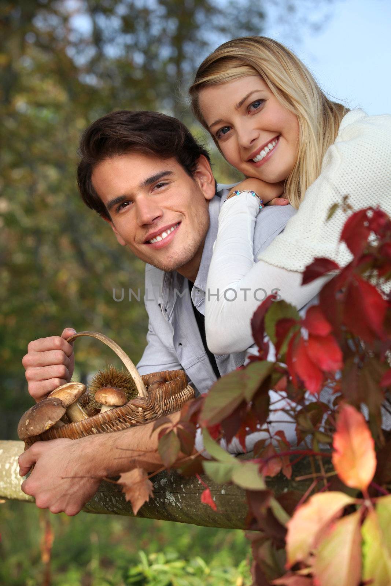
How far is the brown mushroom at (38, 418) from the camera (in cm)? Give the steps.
Edge pixels: (17, 434), (61, 402)
Physical size ~ 6.8 cm
Size in pixels = sqrt((61 - 17)**2 + (434 - 402)**2) = 54 px
Focal length ~ 2080 px
Distance = focal length * physical size / size in pixels = 2080 * 6.8 / 54 = 261.9 cm
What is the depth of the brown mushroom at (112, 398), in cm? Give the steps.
Edge pixels: (96, 402), (124, 392)
Physical size ~ 3.7 cm
Size in pixels = sqrt((124 - 96)**2 + (402 - 392)**2) = 30 px
Distance = focal length * physical size / size in pixels = 2080 * 3.7 / 30 = 256.5 cm
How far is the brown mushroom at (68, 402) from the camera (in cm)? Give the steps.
Edge pixels: (47, 397), (87, 417)
Physical size ~ 5.7 cm
Size in pixels = sqrt((87 - 47)**2 + (417 - 397)**2) = 45 px
Distance = focal length * physical size / size in pixels = 2080 * 5.7 / 45 = 263.5 cm
